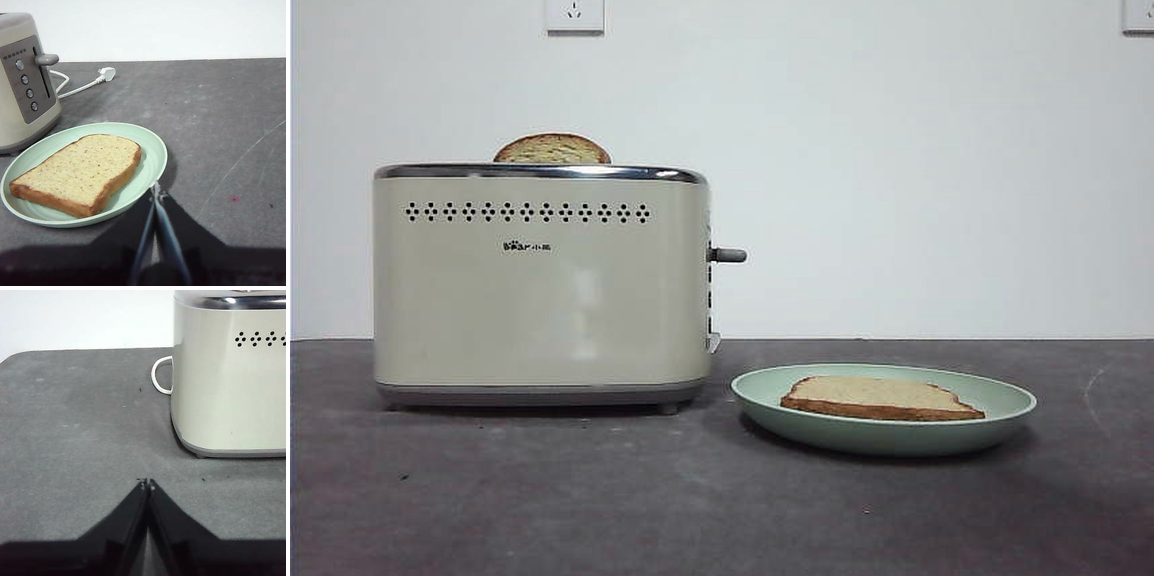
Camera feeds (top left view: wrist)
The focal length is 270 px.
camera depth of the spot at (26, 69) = 15.2 in
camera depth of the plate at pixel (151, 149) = 14.3 in
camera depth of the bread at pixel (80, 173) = 12.5 in
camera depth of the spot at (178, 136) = 16.1 in
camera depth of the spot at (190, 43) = 27.8 in
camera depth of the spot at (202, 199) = 11.5 in
